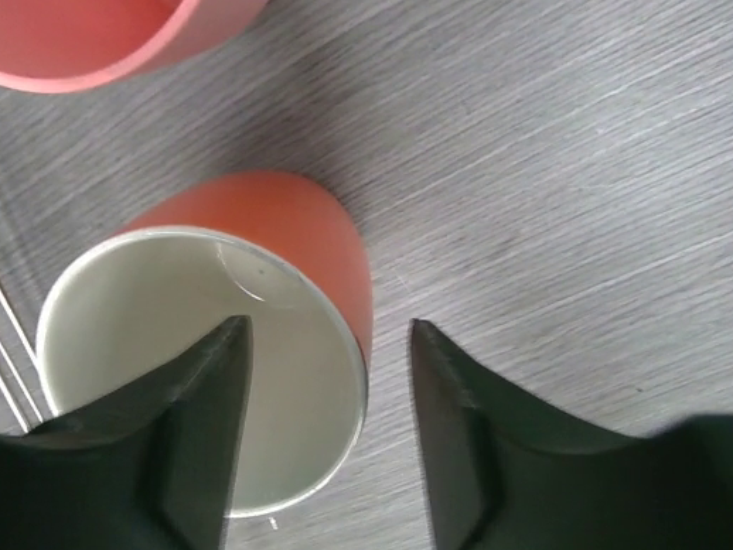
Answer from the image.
(1) Which sits closer to the camera, the spot at pixel (382, 50) or the spot at pixel (125, 294), in this frame? Use a full sentence.
Solution: When the spot at pixel (382, 50) and the spot at pixel (125, 294) are compared by distance to the camera, the closer is the spot at pixel (125, 294).
(2) Which one is less deep in the scene, the spot at pixel (290, 106) or the spot at pixel (228, 396)? Use a full sentence.
Solution: Out of the spot at pixel (290, 106) and the spot at pixel (228, 396), closest to the camera is the spot at pixel (228, 396).
(3) Distance of the spot at pixel (520, 150) from the lens? Use a full sentence.
Solution: The spot at pixel (520, 150) appears at a camera distance of 20.7 centimetres.
(4) The spot at pixel (645, 226) is how far from the camera? Use a full sentence.
Solution: The z-distance from the camera to the spot at pixel (645, 226) is 21.7 centimetres.
